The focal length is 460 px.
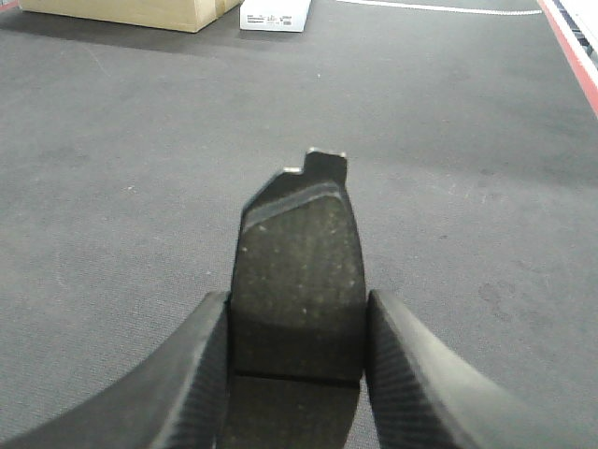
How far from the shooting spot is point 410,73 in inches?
33.92

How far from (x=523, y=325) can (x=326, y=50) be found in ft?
2.281

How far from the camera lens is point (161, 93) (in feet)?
2.567

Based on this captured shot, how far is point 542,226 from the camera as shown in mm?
529

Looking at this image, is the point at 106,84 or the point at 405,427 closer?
the point at 405,427

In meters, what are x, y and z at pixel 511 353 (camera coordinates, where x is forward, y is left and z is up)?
(0.399, -0.182, -0.123)

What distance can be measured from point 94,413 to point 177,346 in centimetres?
2.3

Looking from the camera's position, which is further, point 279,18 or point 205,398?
point 279,18

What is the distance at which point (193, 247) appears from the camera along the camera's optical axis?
49.3 centimetres

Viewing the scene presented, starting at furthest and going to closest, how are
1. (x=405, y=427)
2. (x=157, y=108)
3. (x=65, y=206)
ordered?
(x=157, y=108) > (x=65, y=206) > (x=405, y=427)

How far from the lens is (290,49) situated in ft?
3.108

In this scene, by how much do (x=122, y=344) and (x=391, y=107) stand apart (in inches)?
21.54

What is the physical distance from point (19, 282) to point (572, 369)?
50.8cm

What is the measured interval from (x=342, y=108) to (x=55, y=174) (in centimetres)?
43.0

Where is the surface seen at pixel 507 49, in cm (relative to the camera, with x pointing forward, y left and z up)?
(95.7, -43.1, 33.1)

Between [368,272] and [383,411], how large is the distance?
0.366 m

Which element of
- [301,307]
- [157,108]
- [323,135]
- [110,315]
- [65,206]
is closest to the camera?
[301,307]

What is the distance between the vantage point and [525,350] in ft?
1.317

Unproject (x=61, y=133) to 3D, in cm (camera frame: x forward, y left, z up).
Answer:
(67.2, 34.2, 11.1)

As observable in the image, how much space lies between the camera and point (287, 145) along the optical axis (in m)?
0.657

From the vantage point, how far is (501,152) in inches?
25.62

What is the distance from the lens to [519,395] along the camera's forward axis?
37.0 cm

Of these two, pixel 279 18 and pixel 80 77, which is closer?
pixel 80 77
